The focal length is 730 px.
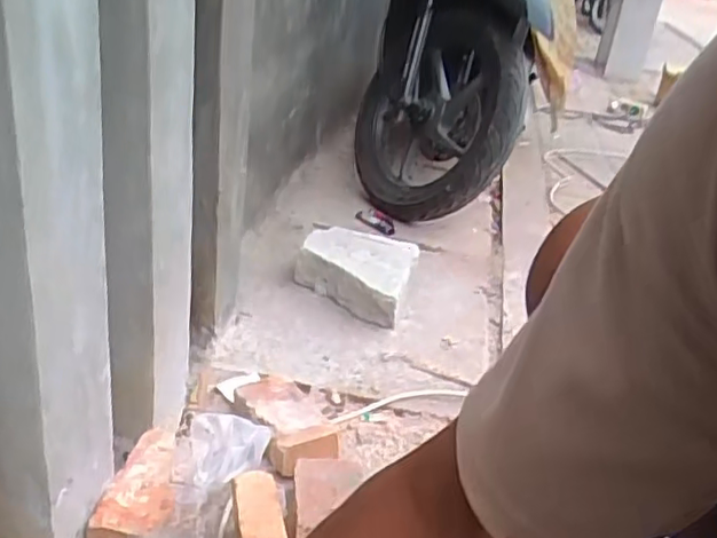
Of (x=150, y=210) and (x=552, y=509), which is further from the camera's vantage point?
(x=150, y=210)

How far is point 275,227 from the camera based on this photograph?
56.68 inches

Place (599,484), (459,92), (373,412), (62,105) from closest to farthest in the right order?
1. (599,484)
2. (62,105)
3. (373,412)
4. (459,92)

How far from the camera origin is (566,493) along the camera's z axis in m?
0.27

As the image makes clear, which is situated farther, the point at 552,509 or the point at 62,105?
the point at 62,105

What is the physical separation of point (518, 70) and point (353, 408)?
0.87 m

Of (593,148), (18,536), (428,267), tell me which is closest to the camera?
(18,536)

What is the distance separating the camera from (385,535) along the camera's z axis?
34.1 centimetres

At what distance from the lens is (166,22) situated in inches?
29.98

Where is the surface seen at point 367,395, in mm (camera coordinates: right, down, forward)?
(12, 178, 1022)

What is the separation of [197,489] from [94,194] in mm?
304

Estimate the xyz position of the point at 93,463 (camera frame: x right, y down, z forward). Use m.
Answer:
(-0.255, 0.187, 0.699)

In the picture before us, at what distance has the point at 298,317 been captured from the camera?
3.838ft

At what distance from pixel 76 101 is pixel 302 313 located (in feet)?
2.23

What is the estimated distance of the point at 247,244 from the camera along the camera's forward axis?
4.347ft

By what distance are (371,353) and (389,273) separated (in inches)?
6.85

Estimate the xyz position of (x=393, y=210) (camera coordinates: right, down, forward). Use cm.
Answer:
(8.0, -13.6, 166.9)

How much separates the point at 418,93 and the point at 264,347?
0.83 m

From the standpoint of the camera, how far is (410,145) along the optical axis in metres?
1.75

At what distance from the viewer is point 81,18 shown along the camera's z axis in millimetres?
532

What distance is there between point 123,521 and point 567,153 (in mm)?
2198

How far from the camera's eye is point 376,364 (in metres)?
1.08
